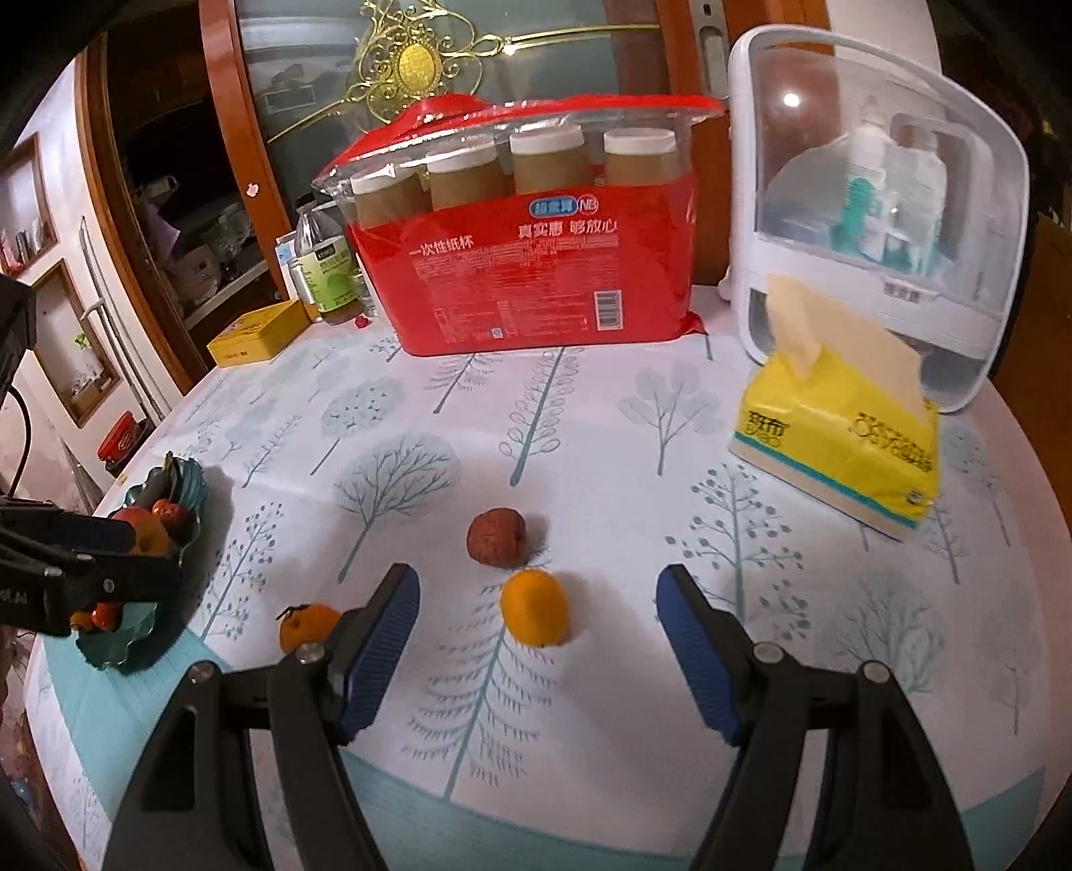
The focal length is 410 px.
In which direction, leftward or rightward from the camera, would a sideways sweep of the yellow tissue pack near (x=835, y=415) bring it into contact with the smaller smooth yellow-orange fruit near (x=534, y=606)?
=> Leftward.
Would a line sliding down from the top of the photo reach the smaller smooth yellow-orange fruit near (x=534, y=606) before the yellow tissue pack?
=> No.
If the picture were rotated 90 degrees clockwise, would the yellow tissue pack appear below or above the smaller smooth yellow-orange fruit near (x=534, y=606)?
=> Below.
